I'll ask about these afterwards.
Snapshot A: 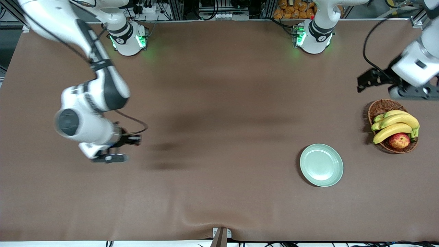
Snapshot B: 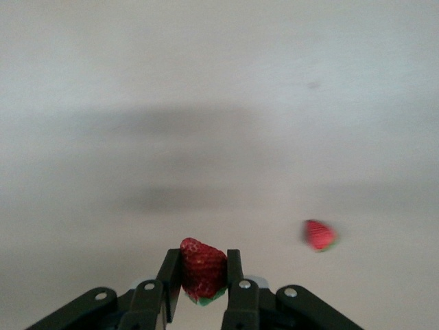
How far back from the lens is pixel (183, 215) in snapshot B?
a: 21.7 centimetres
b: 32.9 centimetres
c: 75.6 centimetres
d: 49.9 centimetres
b
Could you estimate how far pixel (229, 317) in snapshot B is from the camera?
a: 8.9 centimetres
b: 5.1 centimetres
a
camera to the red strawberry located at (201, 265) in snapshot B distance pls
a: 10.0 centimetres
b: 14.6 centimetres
b
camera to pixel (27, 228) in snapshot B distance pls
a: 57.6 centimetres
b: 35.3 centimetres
b
